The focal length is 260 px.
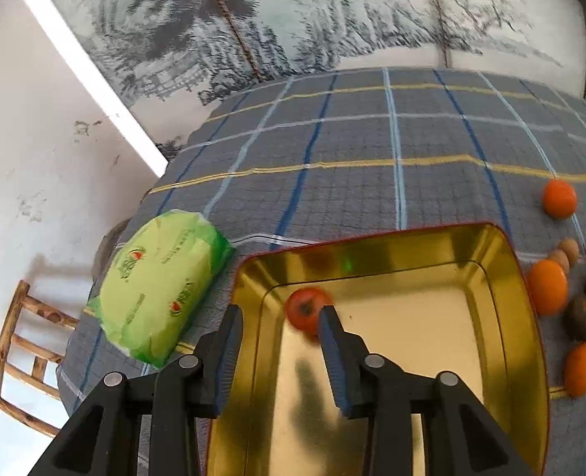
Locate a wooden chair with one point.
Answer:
(7, 340)

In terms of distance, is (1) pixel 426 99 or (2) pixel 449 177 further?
(1) pixel 426 99

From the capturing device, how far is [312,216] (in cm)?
23.5

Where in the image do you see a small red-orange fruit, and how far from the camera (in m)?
(306, 309), 0.161 m

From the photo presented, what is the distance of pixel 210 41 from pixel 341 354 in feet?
2.410

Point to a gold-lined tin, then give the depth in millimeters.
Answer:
(364,241), 147 millimeters

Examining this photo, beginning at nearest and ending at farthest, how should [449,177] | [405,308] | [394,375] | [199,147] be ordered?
[394,375] → [405,308] → [449,177] → [199,147]

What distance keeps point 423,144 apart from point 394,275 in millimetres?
170

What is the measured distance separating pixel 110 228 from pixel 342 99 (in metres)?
0.850

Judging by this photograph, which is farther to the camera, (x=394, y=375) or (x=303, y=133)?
(x=303, y=133)

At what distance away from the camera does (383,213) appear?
0.700ft

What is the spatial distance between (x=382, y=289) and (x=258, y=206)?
0.154 metres

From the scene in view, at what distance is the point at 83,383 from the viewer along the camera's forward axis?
0.626ft

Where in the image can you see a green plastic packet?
[159, 285]

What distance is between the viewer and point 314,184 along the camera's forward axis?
0.262 meters

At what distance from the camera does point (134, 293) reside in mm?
171

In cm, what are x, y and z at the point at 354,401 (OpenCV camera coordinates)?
(1.8, 4.6, 6.1)

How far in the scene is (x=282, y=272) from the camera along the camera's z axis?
6.97 inches

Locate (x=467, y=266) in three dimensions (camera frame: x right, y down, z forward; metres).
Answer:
(0.128, 0.019, 0.156)

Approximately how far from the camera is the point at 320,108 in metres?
0.369

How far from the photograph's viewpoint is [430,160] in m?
0.233
